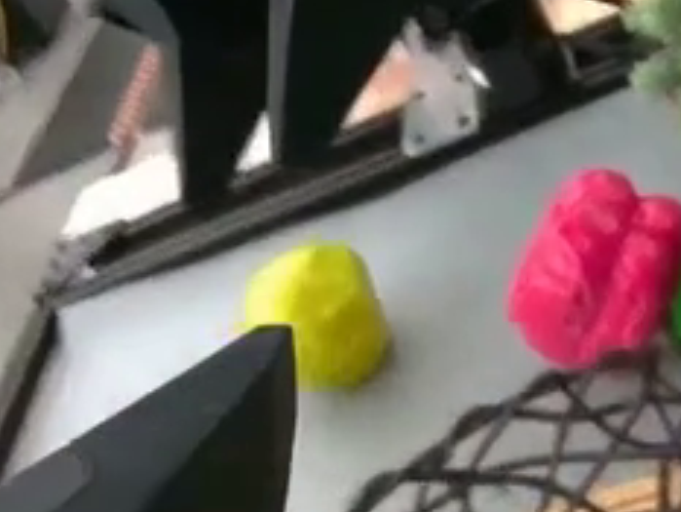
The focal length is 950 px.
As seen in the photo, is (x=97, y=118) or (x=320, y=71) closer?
(x=320, y=71)

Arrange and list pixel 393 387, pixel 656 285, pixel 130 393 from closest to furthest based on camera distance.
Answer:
1. pixel 656 285
2. pixel 393 387
3. pixel 130 393

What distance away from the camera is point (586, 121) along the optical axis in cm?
54.1

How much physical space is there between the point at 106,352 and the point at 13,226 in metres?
2.549

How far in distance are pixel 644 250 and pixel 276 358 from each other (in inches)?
11.62

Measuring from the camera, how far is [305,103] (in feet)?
0.763

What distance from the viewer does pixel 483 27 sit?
0.539 m

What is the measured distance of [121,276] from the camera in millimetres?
671

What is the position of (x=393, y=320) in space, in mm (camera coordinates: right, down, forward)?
(29, 34, 507)

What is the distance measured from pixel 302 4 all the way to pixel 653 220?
202mm

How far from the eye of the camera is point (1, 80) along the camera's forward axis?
13.674 ft

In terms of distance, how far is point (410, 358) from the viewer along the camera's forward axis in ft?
1.570

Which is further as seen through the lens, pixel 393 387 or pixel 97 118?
pixel 97 118

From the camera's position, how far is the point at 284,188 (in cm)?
64.4

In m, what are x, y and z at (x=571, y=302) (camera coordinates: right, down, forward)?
(0.092, 0.018, 0.370)

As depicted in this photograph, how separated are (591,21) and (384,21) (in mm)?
389

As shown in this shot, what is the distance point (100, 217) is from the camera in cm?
75.3

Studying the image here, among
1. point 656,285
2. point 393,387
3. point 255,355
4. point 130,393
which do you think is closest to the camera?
point 255,355

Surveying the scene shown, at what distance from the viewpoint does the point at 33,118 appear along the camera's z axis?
3.638m

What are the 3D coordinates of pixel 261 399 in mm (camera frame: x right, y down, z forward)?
(-7, 14, 93)

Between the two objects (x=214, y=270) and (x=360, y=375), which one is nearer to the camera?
(x=360, y=375)

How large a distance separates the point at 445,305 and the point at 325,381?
0.074m
